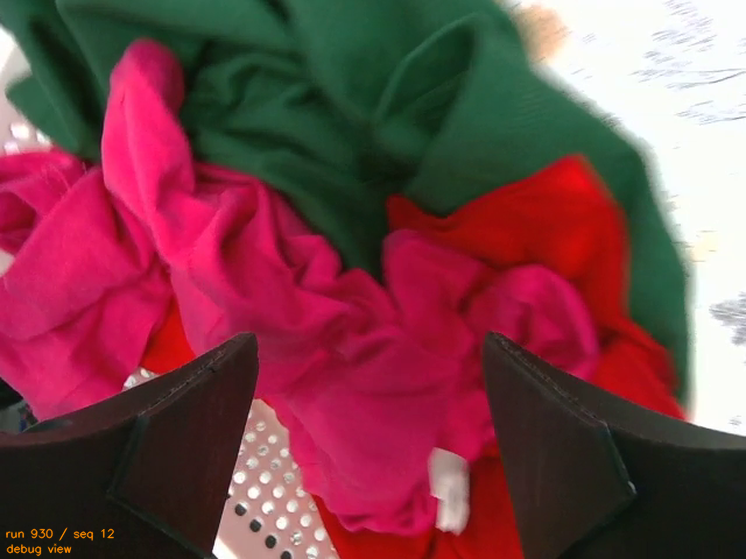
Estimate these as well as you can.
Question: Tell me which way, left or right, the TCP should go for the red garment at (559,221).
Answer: right

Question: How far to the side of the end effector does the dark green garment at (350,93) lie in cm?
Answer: 0.7 to the left

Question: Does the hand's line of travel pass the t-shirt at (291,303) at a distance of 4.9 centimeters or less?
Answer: Yes.

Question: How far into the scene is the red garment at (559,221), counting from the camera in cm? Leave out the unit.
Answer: 15.6

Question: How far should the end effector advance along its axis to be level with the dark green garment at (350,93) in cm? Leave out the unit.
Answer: 7.2

